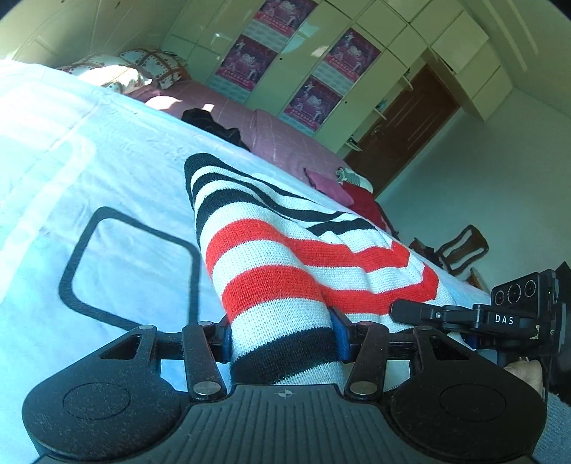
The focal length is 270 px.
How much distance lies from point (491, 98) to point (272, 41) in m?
2.674

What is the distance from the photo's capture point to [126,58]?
1.043 meters

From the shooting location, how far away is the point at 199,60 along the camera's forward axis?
1853mm

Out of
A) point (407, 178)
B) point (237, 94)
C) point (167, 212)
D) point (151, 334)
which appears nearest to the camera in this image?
point (151, 334)

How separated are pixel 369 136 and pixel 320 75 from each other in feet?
3.974

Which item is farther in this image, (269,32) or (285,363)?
(269,32)

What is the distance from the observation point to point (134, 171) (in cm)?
24.0

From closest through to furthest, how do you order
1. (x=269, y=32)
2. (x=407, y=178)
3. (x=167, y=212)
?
(x=167, y=212), (x=269, y=32), (x=407, y=178)

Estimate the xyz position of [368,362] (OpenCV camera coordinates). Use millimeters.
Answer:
(24, 34, 73)

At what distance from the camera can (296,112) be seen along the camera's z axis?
235.3 centimetres

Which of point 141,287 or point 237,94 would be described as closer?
point 141,287

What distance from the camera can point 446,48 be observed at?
179.4cm

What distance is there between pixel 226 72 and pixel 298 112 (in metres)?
0.792

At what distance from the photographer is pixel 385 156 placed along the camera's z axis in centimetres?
326.4

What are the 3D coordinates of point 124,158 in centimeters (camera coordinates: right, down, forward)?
(-17.6, -9.8, 24.1)

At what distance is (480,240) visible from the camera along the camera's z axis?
220.7cm

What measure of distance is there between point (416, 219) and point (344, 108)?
164.7 centimetres

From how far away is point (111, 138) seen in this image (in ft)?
0.809

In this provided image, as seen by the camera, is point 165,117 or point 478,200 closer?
point 165,117

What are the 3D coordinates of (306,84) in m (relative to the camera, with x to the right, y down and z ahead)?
(0.179, -1.533, 2.154)

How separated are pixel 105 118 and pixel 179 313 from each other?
28.4 centimetres

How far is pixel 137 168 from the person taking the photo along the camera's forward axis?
0.808 feet

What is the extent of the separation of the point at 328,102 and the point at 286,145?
127.1 centimetres
